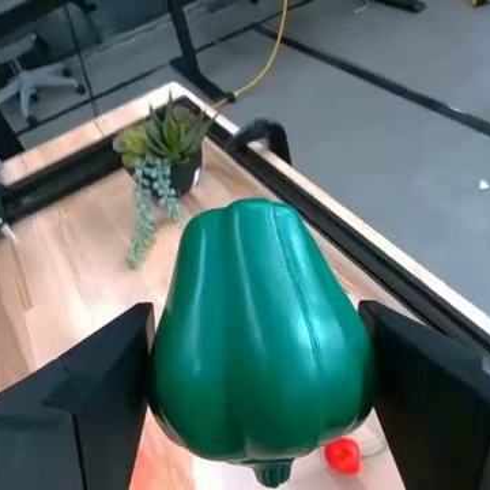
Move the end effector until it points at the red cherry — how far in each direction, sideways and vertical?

Right 7.5 centimeters and down 19.0 centimeters

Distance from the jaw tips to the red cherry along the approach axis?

14.2 centimeters

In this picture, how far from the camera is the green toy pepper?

7.8 centimeters

